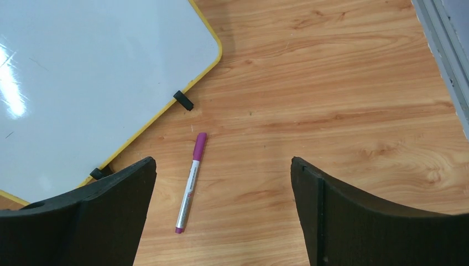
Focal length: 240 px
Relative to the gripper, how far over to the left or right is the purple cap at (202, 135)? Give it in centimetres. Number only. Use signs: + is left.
3.8

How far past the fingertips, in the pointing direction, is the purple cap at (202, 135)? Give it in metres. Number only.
0.139

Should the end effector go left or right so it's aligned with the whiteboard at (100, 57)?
left

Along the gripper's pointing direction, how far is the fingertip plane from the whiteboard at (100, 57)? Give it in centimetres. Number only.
17.4

